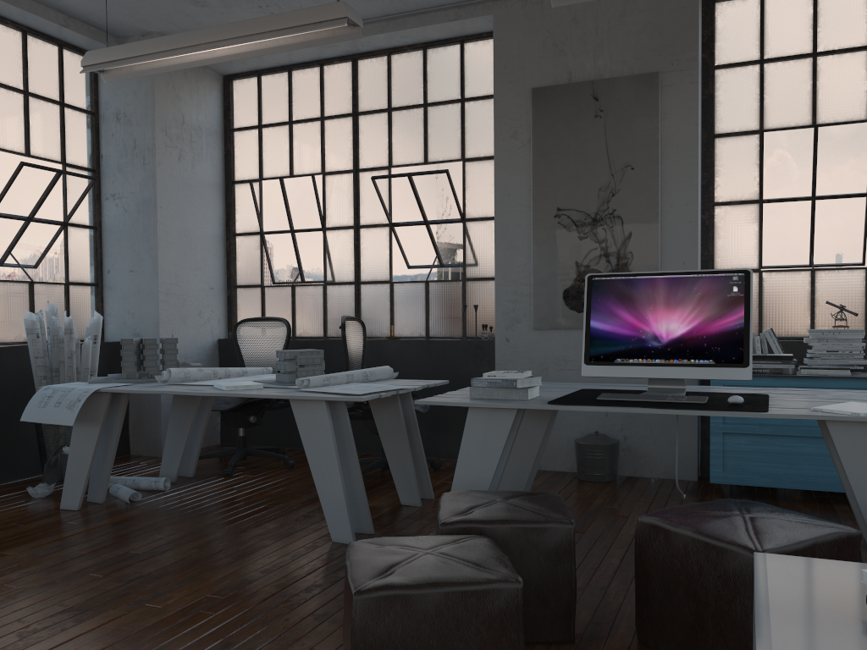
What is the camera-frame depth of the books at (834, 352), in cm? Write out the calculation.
Edges: (807, 352), (863, 351)
True size parallel to the image plane ≈ 33.4 cm
Size in pixels = √((863 - 807)² + (352 - 351)²) = 56 px
Focal length ≈ 750 px
Distance = focal length · true size / size in pixels = 750 · 33.4 / 56 = 447.3 cm
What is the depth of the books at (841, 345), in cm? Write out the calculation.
Edges: (809, 344), (866, 344)
True size parallel to the image plane ≈ 34.5 cm
Size in pixels = 866 - 809 = 57 px
Distance = focal length · true size / size in pixels = 750 · 34.5 / 57 = 453.9 cm
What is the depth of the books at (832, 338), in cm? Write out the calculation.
Edges: (808, 336), (864, 336)
True size parallel to the image plane ≈ 33.1 cm
Size in pixels = 864 - 808 = 56 px
Distance = focal length · true size / size in pixels = 750 · 33.1 / 56 = 443.3 cm
